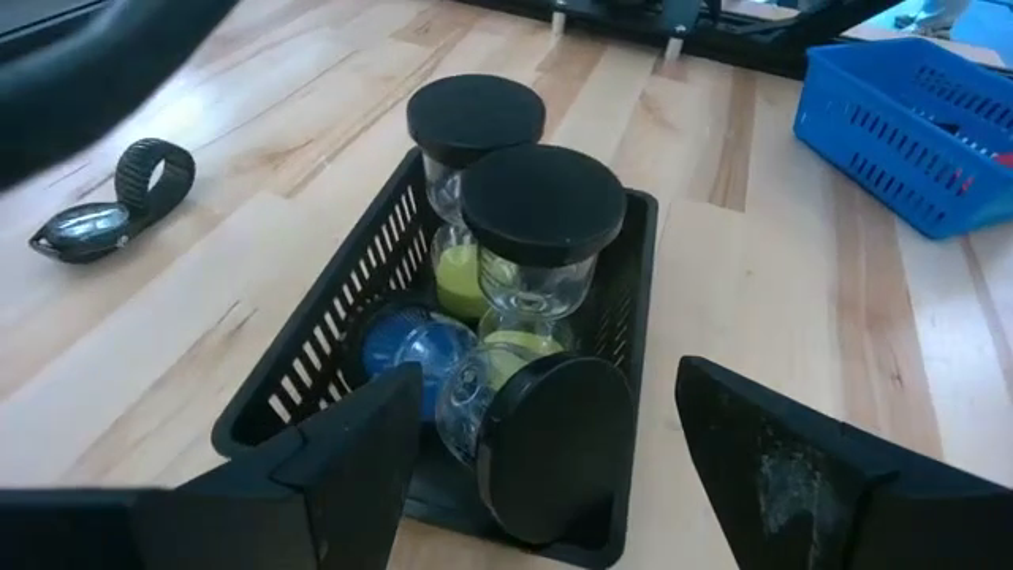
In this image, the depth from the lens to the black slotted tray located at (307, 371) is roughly seventeen centimetres.
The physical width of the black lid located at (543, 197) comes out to four centimetres.
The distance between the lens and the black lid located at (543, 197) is fourteen centimetres.
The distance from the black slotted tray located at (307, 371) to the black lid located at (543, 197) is ten centimetres.
